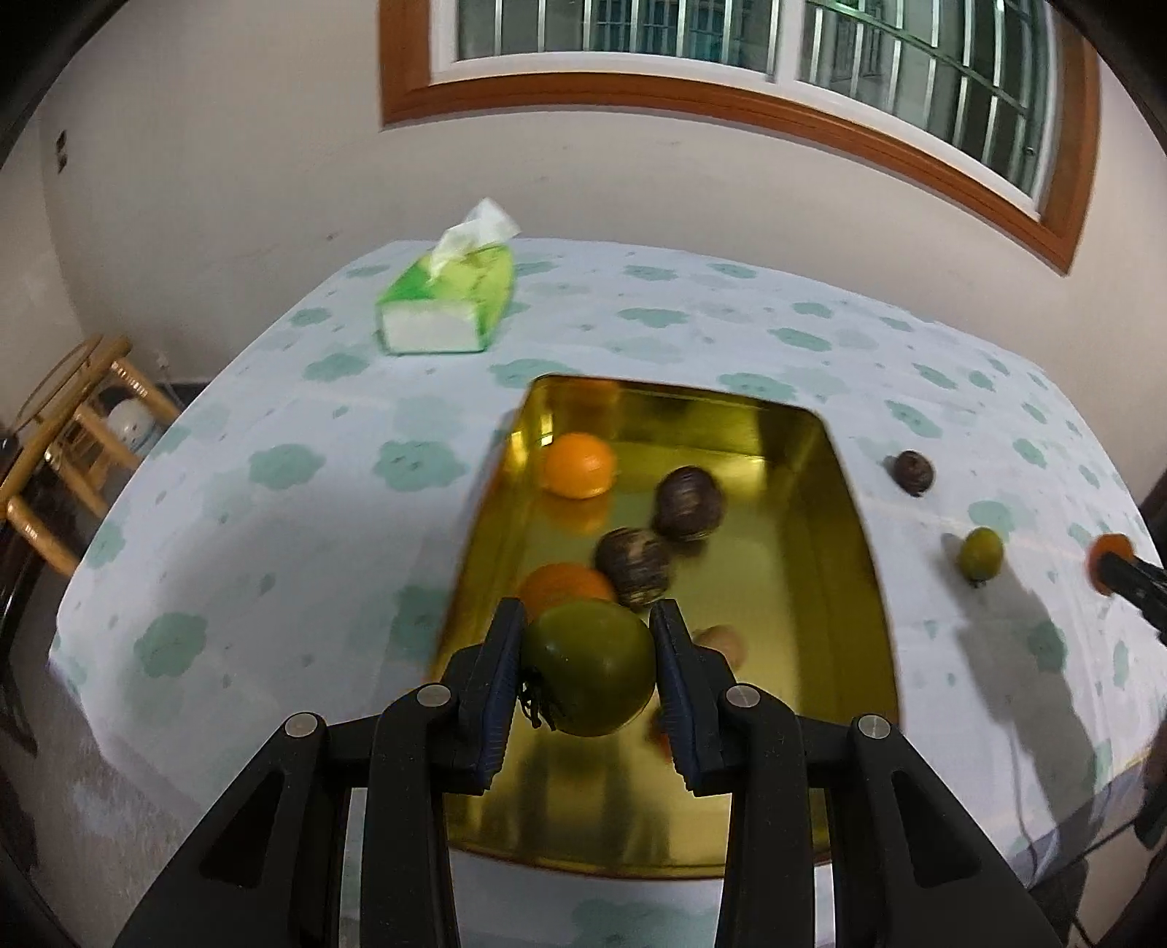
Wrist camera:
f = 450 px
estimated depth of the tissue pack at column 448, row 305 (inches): 12.8
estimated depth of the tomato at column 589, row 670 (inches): 3.8
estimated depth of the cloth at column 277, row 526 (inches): 9.1
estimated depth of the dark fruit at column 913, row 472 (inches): 10.4
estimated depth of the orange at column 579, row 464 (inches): 9.3
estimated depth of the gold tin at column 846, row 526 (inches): 7.9
